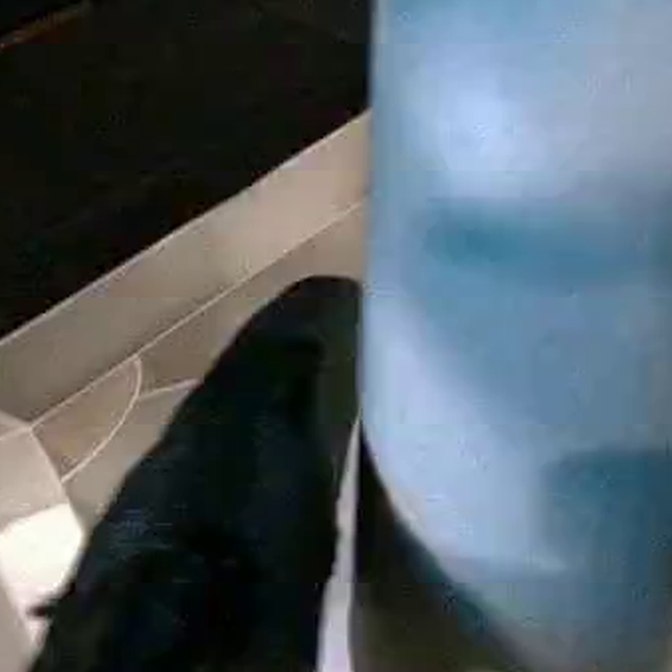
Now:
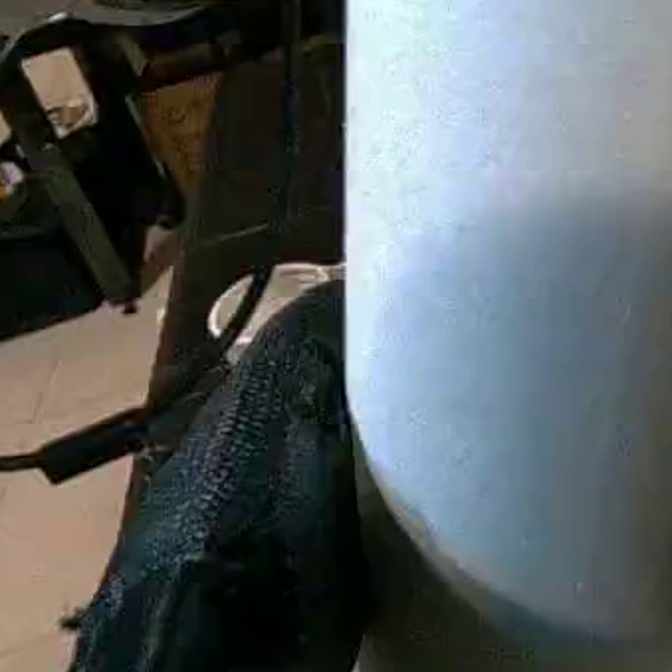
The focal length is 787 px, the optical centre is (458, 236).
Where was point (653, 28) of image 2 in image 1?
moved
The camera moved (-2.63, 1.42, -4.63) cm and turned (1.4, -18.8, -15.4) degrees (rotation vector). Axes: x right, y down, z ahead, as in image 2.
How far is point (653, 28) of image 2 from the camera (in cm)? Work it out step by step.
Same point in image 1: it moved, so can't triangulate
Estimated depth ≈ 5.0 cm
